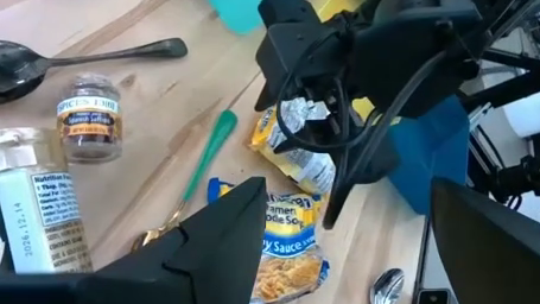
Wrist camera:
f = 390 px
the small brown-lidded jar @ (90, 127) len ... 64 millimetres.
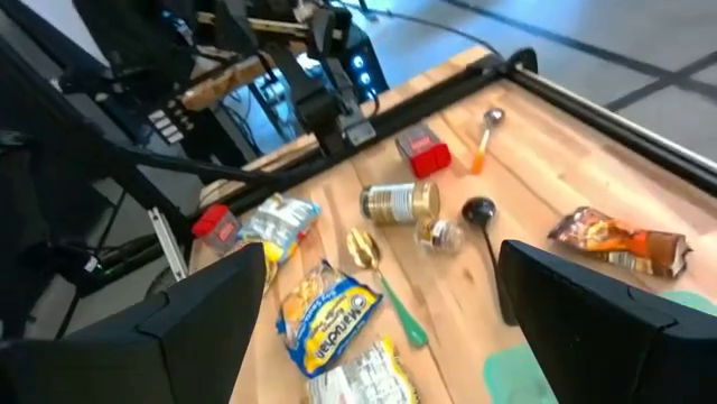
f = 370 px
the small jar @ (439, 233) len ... 64 millimetres.
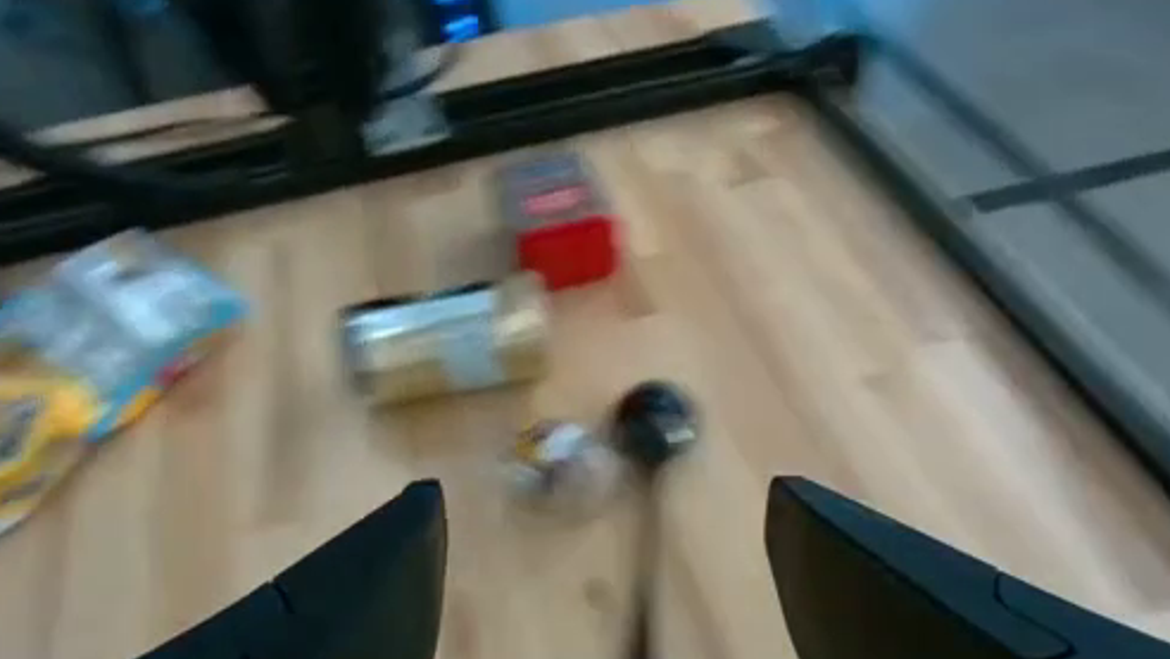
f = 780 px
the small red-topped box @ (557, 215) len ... 90 millimetres.
